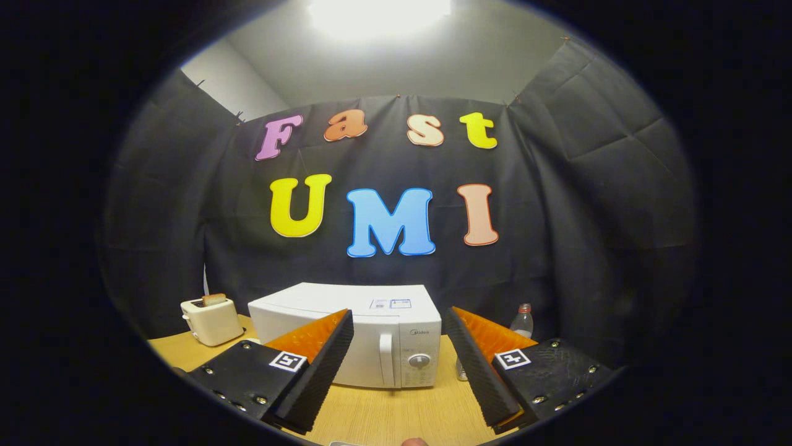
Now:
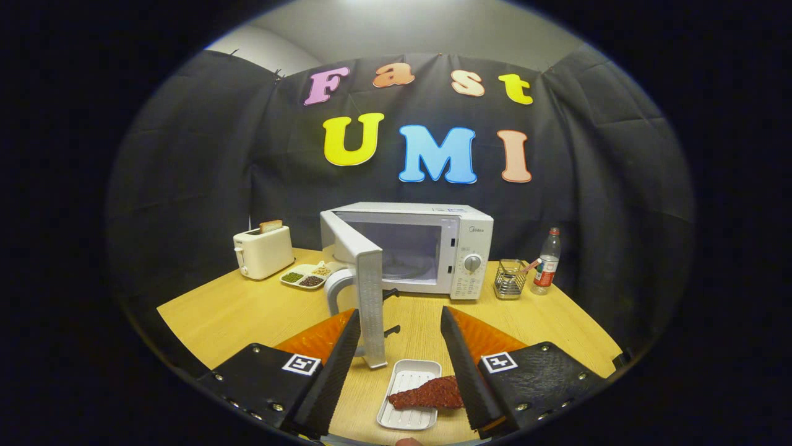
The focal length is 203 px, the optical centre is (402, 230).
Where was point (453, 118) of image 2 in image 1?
[408, 176]
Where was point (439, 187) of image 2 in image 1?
[393, 261]
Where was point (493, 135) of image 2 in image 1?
[453, 193]
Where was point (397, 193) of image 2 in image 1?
[346, 270]
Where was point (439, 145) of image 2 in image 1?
[391, 212]
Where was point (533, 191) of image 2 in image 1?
[501, 250]
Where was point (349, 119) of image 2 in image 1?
[296, 181]
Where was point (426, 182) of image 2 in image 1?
[377, 256]
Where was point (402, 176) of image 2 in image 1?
[351, 251]
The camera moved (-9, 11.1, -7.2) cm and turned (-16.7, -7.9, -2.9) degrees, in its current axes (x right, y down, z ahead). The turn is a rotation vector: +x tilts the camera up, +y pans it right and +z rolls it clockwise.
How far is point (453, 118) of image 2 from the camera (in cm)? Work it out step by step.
Same point in image 1: (408, 176)
Lens distortion: too large to triangulate
Depth by eye ~ 75.2 cm
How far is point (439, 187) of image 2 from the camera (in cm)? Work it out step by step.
Same point in image 1: (393, 261)
Lens distortion: too large to triangulate
Depth by eye ~ 81.6 cm
